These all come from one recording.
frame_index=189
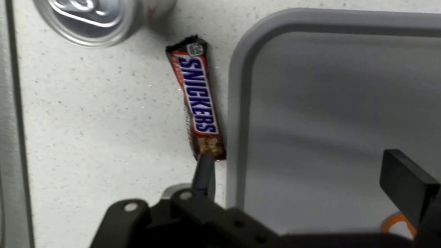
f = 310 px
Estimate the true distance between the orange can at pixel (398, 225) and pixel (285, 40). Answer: Around 0.245 m.
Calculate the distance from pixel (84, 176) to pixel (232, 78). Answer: Around 0.209 m.
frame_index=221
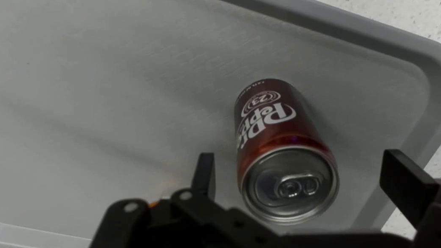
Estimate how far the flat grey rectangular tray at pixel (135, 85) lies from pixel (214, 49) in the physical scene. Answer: Around 0.070 m.
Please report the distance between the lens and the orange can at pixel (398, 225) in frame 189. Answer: Around 0.334 m.
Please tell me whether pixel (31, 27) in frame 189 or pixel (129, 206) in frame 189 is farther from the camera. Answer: Pixel (31, 27) in frame 189.
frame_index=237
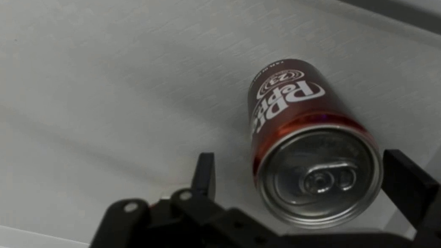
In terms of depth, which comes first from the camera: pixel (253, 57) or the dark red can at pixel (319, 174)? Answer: The dark red can at pixel (319, 174).
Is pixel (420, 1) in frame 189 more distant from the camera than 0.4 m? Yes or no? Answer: No.
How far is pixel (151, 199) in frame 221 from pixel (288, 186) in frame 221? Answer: Around 0.179 m.
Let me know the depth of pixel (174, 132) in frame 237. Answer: Around 0.244 m.
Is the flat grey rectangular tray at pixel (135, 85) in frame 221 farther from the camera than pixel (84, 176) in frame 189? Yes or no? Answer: No.
